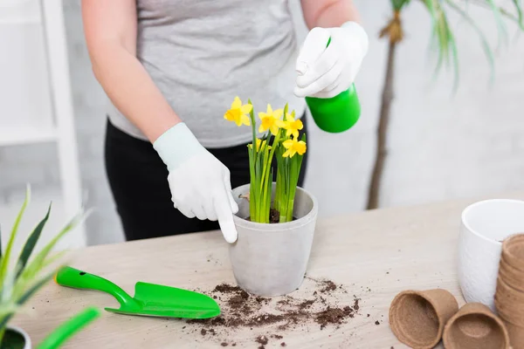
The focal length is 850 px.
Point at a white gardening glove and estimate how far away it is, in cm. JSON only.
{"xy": [197, 180], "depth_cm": 134.0}
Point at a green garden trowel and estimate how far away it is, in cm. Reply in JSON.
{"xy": [144, 297], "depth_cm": 124.6}
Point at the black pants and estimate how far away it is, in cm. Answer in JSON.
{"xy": [154, 187], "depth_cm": 170.2}
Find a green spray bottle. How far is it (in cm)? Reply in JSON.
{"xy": [335, 110], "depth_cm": 143.4}
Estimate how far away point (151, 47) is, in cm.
161.4
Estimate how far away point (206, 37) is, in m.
1.602
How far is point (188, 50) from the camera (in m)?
1.606
